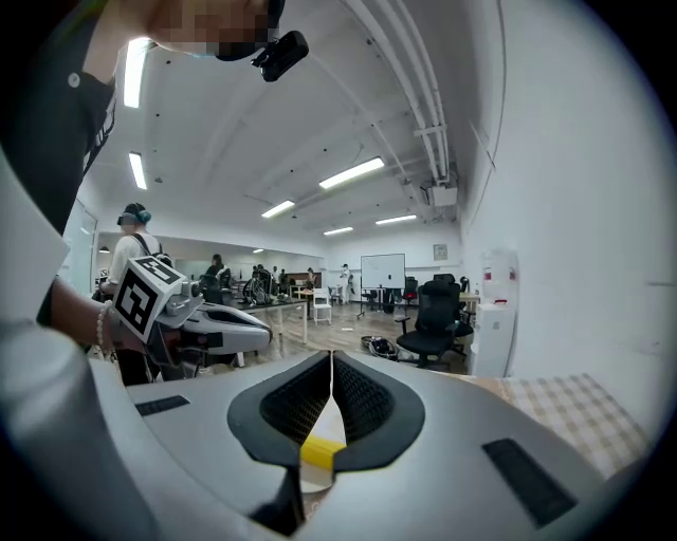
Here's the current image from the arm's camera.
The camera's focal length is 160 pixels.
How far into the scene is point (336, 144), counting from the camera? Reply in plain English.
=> The distance from the camera to point (336, 144) is 252.6 cm.
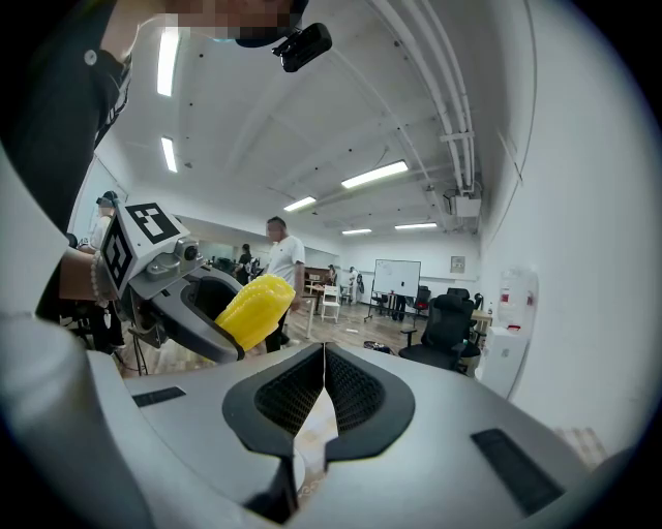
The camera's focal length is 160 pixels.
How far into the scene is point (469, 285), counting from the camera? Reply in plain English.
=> The distance from the camera to point (469, 285) is 387.3 cm.
